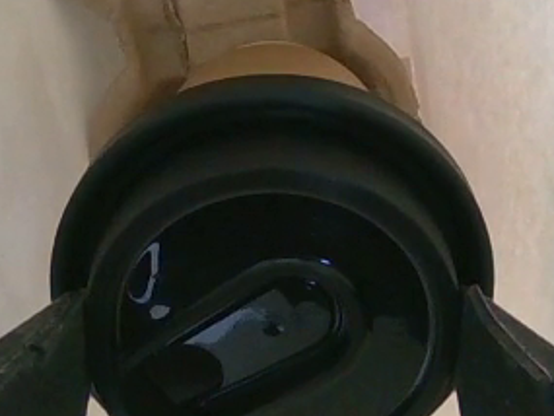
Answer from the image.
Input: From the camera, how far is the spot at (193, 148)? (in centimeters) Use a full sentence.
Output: The spot at (193, 148) has a depth from the camera of 13.9 cm.
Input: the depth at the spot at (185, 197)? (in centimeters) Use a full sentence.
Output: The spot at (185, 197) is at a depth of 13.0 cm.
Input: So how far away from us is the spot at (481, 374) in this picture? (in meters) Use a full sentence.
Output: The distance from the camera to the spot at (481, 374) is 0.116 m.
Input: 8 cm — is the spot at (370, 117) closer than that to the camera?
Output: Nope
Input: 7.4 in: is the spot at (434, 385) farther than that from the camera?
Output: Nope
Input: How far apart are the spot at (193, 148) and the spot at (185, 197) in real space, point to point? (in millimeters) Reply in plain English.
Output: Straight-line distance, the spot at (193, 148) to the spot at (185, 197): 12 mm.
